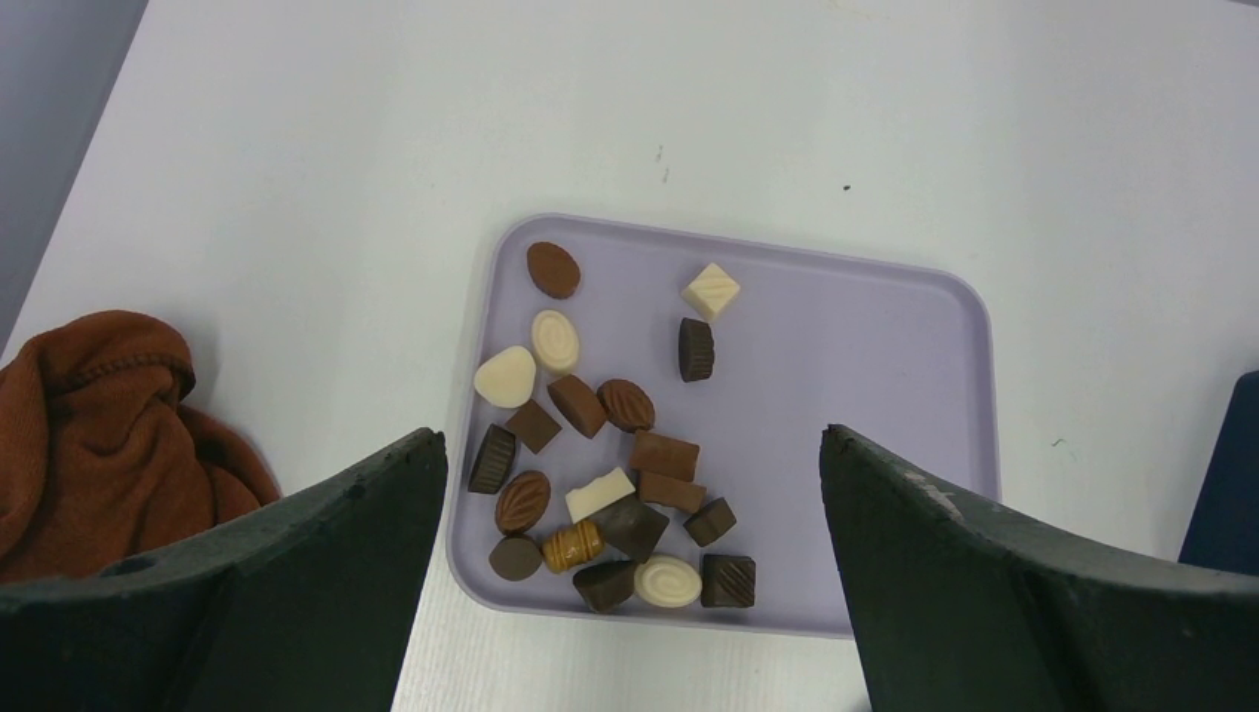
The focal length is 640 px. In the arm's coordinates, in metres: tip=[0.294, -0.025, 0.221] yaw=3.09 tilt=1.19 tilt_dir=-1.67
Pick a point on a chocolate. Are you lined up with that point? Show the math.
Chocolate: at (627, 404)
Where the gripper would land if lowered straight down: (591, 505)
Gap right in the picture ≈ 0.019 m
Gap up in the picture ≈ 0.054 m
Picture right, in the arm's axes = (cos(yaw), sin(yaw)) = (cos(3.09), sin(3.09)) = (-0.999, 0.052)
Picture up, in the arm's axes = (-sin(yaw), cos(yaw)) = (-0.052, -0.999)
Move = gap right · picture right + gap up · picture up = 0.019 · (-0.999, 0.052) + 0.054 · (-0.052, -0.999) = (-0.022, -0.053) m
New position = tip + move = (0.294, -0.025) + (-0.022, -0.053) = (0.272, -0.078) m
Distance to move = √((-0.022)² + (-0.053)²) = 0.057 m
Lined up (within 0.02 m)? 0.057 ≥ 0.02, so no
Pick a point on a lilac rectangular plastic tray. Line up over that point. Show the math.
Lilac rectangular plastic tray: at (854, 340)
Where the gripper would land if lowered straight down: (591, 505)
Gap right in the picture ≈ 0.160 m
Gap up in the picture ≈ 0.100 m
Picture right, in the arm's axes = (cos(yaw), sin(yaw)) = (cos(3.09), sin(3.09)) = (-0.999, 0.052)
Picture up, in the arm's axes = (-sin(yaw), cos(yaw)) = (-0.052, -0.999)
Move = gap right · picture right + gap up · picture up = 0.160 · (-0.999, 0.052) + 0.100 · (-0.052, -0.999) = (-0.165, -0.092) m
New position = tip + move = (0.294, -0.025) + (-0.165, -0.092) = (0.129, -0.117) m
Distance to move = √((-0.165)² + (-0.092)²) = 0.189 m
Lined up before moving (within 0.02 m)? 0.189 ≥ 0.02, so no
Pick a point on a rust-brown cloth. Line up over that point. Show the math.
Rust-brown cloth: at (128, 470)
Where the gripper would land if lowered straight down: (591, 505)
Gap right in the picture ≈ -0.204 m
Gap up in the picture ≈ 0.011 m
Picture right, in the arm's axes = (cos(yaw), sin(yaw)) = (cos(3.09), sin(3.09)) = (-0.999, 0.052)
Picture up, in the arm's axes = (-sin(yaw), cos(yaw)) = (-0.052, -0.999)
Move = gap right · picture right + gap up · picture up = -0.204 · (-0.999, 0.052) + 0.011 · (-0.052, -0.999) = (0.203, -0.022) m
New position = tip + move = (0.294, -0.025) + (0.203, -0.022) = (0.497, -0.047) m
Distance to move = √(0.203² + (-0.022)²) = 0.204 m
Lined up before moving (within 0.02 m)? 0.204 ≥ 0.02, so no
